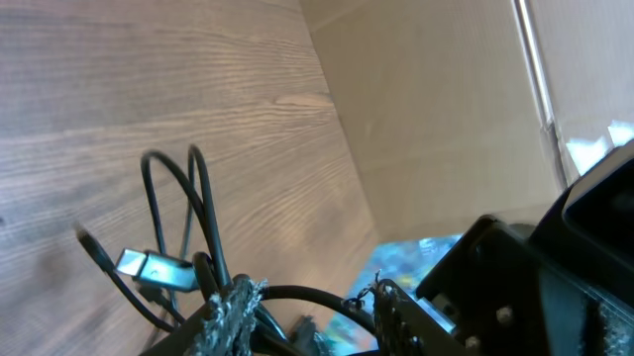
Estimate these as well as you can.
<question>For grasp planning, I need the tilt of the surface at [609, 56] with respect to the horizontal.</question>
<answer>89°</answer>
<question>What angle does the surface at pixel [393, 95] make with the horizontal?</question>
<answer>89°</answer>
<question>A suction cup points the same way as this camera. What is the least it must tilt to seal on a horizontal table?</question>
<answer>59°</answer>
